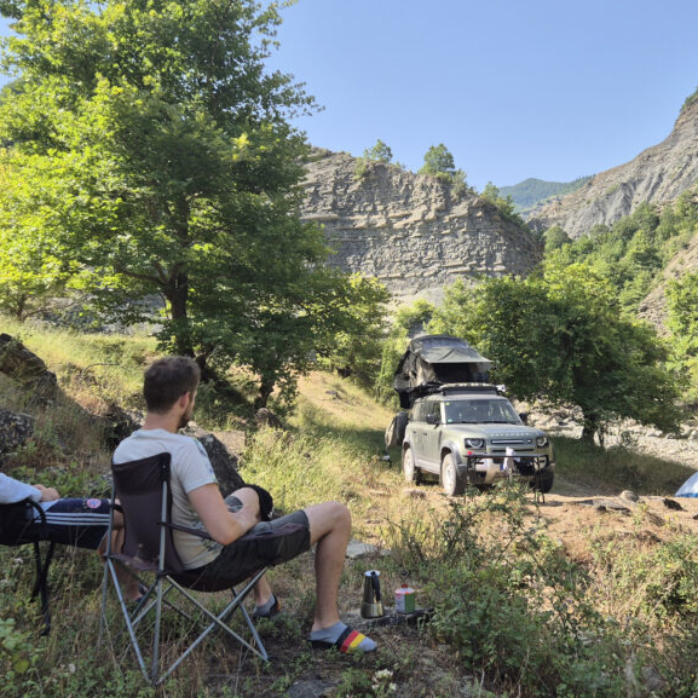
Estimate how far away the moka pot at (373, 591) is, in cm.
351.2
